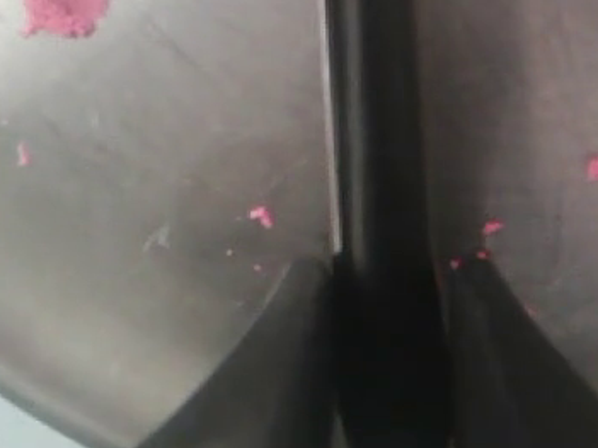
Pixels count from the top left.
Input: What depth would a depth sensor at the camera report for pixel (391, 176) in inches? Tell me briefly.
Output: It's about 4.2 in away.
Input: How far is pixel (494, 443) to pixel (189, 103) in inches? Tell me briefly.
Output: Looks like 2.6 in.
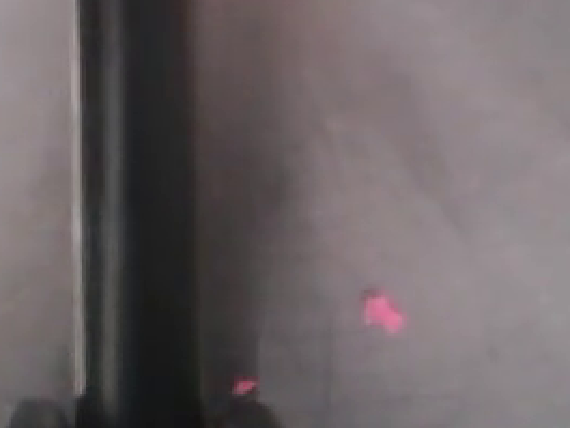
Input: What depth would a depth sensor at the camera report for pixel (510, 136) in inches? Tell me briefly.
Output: It's about 4.8 in away.
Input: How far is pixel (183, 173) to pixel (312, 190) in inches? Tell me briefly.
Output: Looks like 0.6 in.
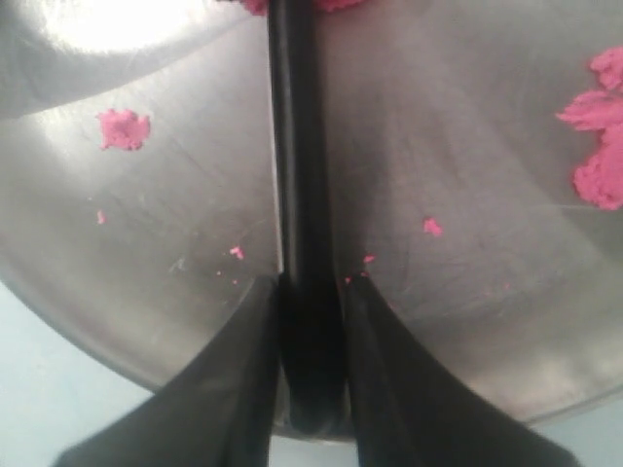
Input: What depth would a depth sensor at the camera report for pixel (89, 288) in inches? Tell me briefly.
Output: It's about 4.9 in away.
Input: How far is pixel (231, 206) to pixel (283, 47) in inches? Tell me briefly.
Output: Looks like 1.6 in.
